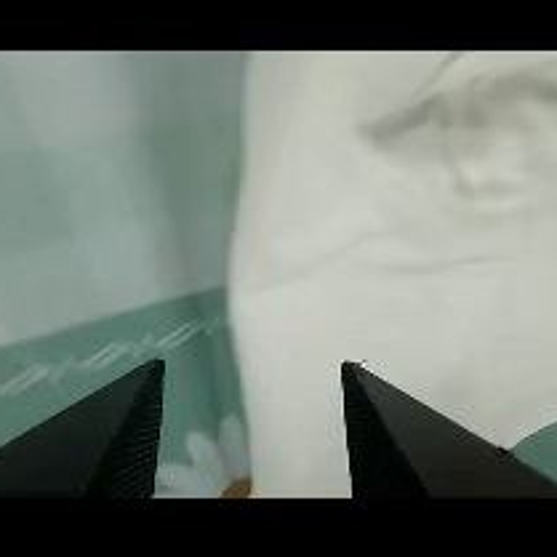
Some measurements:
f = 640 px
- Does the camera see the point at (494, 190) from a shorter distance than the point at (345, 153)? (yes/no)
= no
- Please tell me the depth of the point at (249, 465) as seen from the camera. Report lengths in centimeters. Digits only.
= 32.9
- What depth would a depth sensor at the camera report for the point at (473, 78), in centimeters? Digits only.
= 31.9
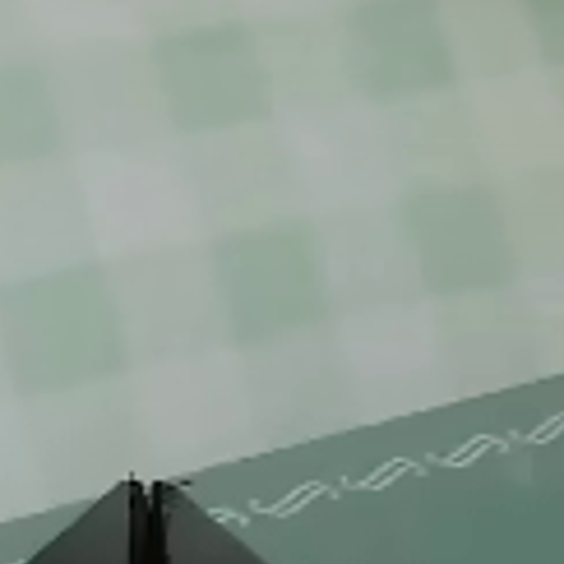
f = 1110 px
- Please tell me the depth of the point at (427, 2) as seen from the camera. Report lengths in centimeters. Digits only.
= 45.2
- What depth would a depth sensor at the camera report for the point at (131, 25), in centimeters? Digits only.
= 40.9
